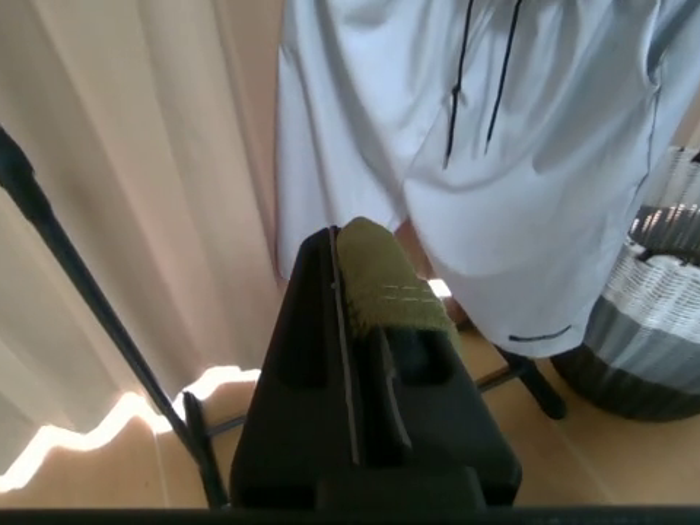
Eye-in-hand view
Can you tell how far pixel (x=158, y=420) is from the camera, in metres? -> 1.092 m.
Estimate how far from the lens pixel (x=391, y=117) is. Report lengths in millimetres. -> Maybe 601 mm.
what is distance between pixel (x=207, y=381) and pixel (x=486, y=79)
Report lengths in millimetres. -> Roughly 886 mm.
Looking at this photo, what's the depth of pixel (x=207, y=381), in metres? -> The camera is 1.113 m from pixel (x=207, y=381).
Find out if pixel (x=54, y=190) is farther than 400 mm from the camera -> yes
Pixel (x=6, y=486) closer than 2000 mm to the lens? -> yes
